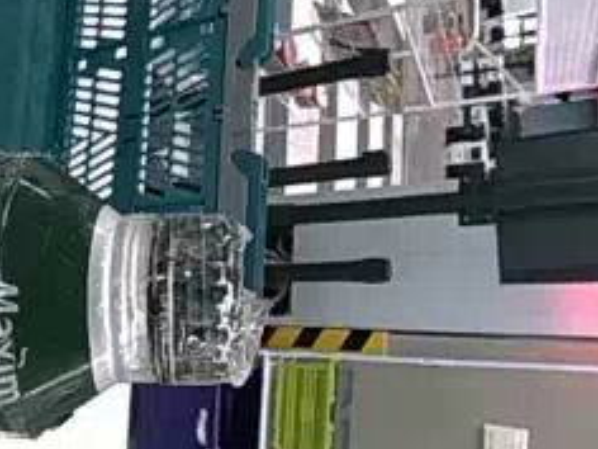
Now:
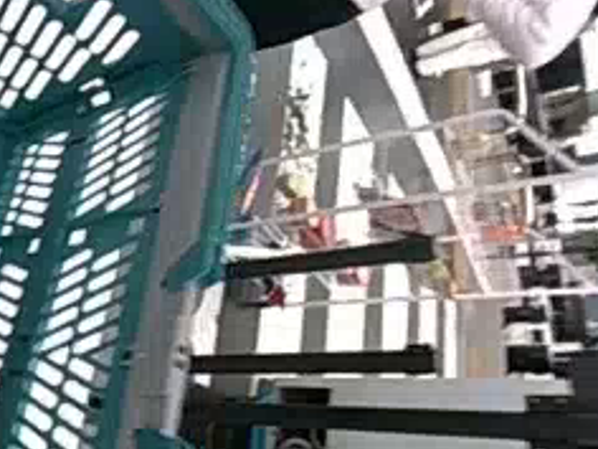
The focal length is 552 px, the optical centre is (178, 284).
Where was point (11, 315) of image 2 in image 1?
[114, 104]
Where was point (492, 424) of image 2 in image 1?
[432, 204]
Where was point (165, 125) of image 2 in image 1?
out of view
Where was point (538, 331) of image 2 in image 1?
[476, 148]
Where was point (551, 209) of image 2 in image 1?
[498, 23]
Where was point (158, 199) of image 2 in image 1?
[222, 7]
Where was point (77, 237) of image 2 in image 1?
[155, 41]
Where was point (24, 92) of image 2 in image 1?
out of view
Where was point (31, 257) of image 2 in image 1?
[120, 60]
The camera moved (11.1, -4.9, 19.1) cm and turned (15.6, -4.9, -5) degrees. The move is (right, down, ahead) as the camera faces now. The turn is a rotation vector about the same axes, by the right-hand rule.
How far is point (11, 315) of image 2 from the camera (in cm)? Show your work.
Same point in image 1: (114, 104)
Lens distortion: small
With the camera's turn undone = (114, 104) rotated by (-15.6, 4.9, 5) degrees = (172, 258)
Parallax in x = 172 - 11 = 161 px
Pixels from centre = 172 - 178 = -6 px
Depth = (focal length · move right - pixels from centre · move ahead) / parallax = (552 · 11.1 - (-6) · 19.1) / 161 = (6127.2 - (-114.6)) / 161 = 6241.8 / 161 = 38.8 cm
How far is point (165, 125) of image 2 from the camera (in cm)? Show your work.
Same point in image 1: out of view, so can't triangulate
Depth ≈ 35.9 cm
